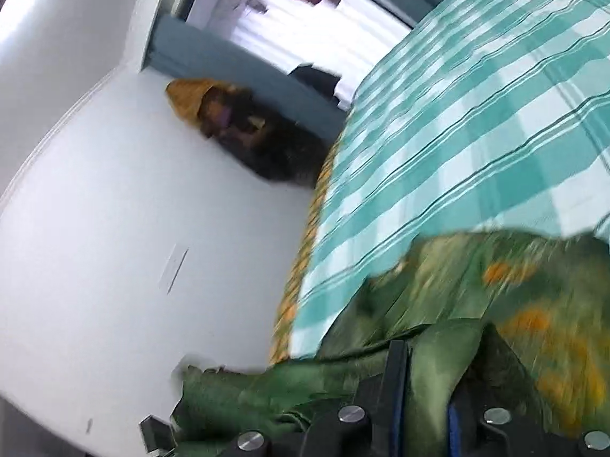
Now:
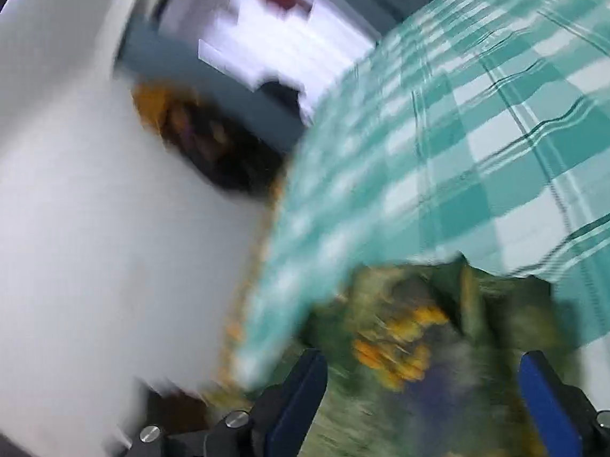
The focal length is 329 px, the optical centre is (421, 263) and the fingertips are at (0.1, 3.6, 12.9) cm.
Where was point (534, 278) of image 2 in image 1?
[593, 240]
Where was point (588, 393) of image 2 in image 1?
out of view
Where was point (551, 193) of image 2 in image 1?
[602, 163]
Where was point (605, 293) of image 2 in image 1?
out of view
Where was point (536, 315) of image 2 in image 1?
[595, 272]
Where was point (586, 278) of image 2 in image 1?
out of view
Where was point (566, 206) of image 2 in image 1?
out of view
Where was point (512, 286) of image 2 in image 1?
[572, 247]
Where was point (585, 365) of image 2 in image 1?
out of view
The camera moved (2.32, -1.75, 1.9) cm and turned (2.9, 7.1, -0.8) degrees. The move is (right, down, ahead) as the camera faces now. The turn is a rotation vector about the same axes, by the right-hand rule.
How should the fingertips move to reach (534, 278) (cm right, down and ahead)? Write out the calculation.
In image 1: (593, 240)
Lens distortion: too large to triangulate
Estimated depth ~ 22.8 cm
Right of the camera ~ 8.2 cm
Down from the camera ~ 1.2 cm
From the fingertips = (right, down, depth) - fingertips = (8.2, 1.2, 22.8) - (0.1, 3.6, 12.9) = (8.1, -2.4, 9.9) cm
Between the fingers? no
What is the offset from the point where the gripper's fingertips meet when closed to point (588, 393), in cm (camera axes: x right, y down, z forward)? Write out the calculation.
In image 1: out of view, so can't triangulate
Estimated depth ~ 18.2 cm
Right of the camera ~ 10.9 cm
Down from the camera ~ 8.5 cm
From the fingertips = (right, down, depth) - fingertips = (10.9, 8.5, 18.2) - (0.1, 3.6, 12.9) = (10.8, 4.9, 5.3) cm
Between the fingers? no
